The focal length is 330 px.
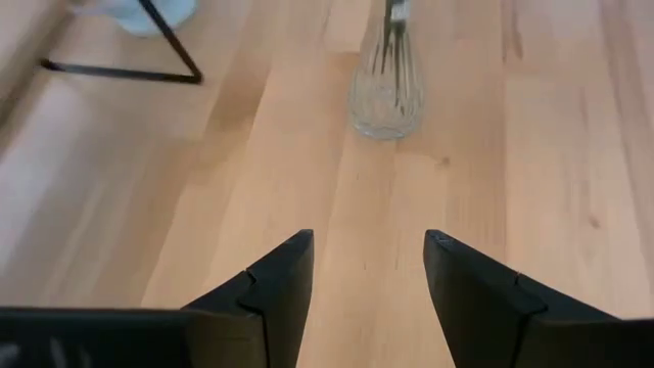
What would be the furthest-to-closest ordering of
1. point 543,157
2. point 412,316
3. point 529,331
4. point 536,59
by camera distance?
point 536,59 → point 543,157 → point 412,316 → point 529,331

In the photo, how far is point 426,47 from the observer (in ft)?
1.112

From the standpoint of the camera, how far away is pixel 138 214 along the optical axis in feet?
0.970

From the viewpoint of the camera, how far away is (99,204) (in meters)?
0.304

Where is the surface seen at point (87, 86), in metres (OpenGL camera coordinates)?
(-0.272, 0.113, -0.367)

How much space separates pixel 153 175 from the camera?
0.310 m

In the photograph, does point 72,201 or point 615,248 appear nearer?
point 615,248

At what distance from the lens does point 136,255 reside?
0.280 metres

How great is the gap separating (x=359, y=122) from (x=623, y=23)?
11.09 inches

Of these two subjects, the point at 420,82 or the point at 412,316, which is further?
the point at 420,82

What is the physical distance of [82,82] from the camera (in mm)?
370

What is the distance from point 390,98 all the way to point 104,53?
338mm

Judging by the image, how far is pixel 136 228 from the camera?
290mm

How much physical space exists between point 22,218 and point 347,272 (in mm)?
308

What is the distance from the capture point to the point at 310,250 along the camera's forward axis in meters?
0.095

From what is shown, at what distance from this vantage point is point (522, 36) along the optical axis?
1.086 feet

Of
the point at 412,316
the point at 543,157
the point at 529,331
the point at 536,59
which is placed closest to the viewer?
the point at 529,331

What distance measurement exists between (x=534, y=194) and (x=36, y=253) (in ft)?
1.414

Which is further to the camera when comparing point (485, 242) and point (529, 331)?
point (485, 242)

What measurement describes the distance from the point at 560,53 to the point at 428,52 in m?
0.125

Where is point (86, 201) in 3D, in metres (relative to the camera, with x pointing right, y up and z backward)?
(-0.228, -0.013, -0.307)

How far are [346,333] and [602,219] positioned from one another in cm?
21.4

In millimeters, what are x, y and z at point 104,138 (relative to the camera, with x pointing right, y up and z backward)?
(-230, 50, -335)
